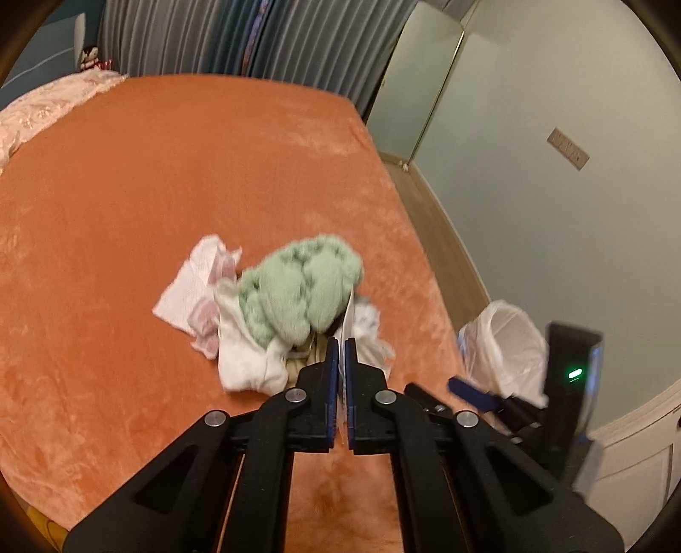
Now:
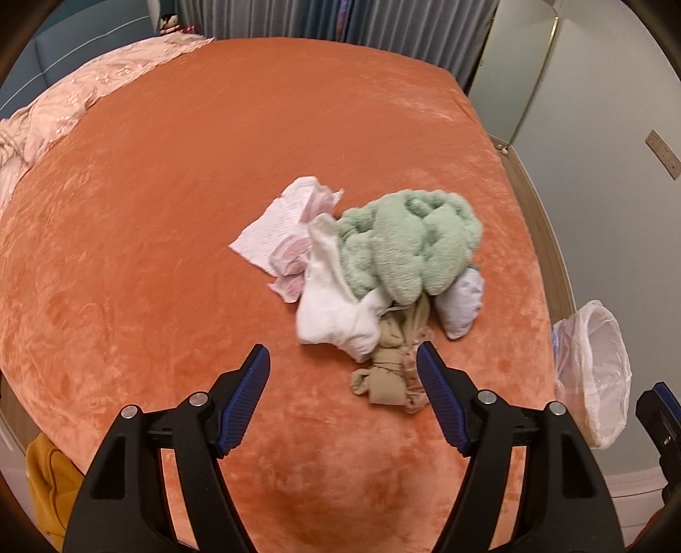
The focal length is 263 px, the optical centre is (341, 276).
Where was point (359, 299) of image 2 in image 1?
[264, 348]
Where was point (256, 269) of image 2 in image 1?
[179, 332]
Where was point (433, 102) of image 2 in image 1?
[329, 137]
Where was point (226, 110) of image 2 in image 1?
[135, 165]
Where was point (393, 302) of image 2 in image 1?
[292, 346]
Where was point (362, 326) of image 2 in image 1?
[271, 370]
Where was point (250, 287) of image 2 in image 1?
[176, 347]
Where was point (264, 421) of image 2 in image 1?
hidden
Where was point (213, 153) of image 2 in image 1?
[126, 216]
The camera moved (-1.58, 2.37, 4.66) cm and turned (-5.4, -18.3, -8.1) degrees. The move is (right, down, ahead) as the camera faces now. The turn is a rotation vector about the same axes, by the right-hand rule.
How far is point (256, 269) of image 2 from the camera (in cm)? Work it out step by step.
In image 1: (179, 332)
Lens distortion: too large to triangulate
Estimated depth ≈ 27.3 cm
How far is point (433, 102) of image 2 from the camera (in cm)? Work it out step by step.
In image 1: (329, 137)
Lens distortion: too large to triangulate
Estimated depth ≈ 61.3 cm
